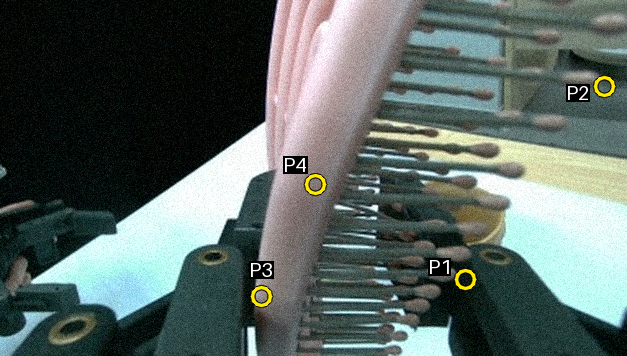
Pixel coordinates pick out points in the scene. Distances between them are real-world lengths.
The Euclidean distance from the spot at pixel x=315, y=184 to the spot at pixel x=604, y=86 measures 1970 millimetres.
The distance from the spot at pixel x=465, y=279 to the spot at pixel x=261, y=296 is 41 millimetres.
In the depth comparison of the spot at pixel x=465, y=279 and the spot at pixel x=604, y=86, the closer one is the spot at pixel x=465, y=279.
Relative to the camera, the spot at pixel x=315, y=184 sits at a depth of 52 millimetres.
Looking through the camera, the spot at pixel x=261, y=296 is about 61 millimetres away.
